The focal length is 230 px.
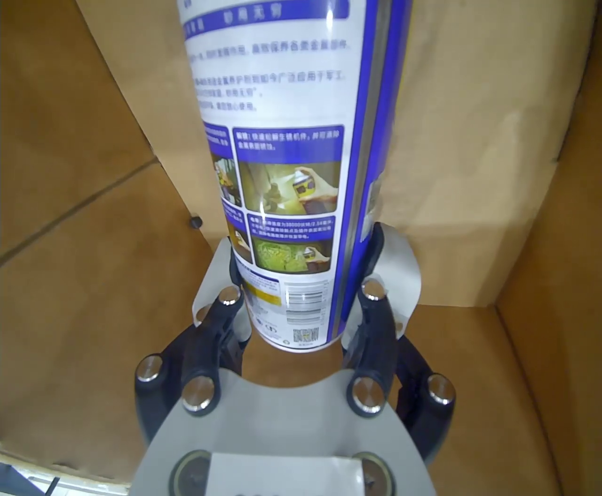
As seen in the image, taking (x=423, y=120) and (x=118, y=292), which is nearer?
(x=423, y=120)

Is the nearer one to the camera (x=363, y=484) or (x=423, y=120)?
(x=363, y=484)

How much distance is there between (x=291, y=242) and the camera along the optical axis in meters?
0.07

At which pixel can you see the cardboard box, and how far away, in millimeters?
(71, 291), 107 millimeters

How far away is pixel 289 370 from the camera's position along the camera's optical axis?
0.553 feet

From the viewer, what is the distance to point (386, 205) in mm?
128

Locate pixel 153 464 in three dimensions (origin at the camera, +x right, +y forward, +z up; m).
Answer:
(-0.031, 0.045, -0.049)

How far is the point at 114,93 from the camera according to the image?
11.9 cm

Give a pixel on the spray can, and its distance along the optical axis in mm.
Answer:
(282, 141), 52 mm

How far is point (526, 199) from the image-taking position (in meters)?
0.11

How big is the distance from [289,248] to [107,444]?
163mm

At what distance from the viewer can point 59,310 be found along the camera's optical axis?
101 mm

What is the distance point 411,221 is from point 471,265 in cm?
5.5

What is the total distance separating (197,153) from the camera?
5.32 inches

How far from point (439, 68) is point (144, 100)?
0.476 feet

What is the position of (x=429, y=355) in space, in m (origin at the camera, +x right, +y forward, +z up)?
(0.095, 0.152, -0.079)

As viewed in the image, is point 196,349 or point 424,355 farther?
point 424,355

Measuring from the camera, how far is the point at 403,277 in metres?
0.09

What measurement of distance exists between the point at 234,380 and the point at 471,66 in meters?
0.14
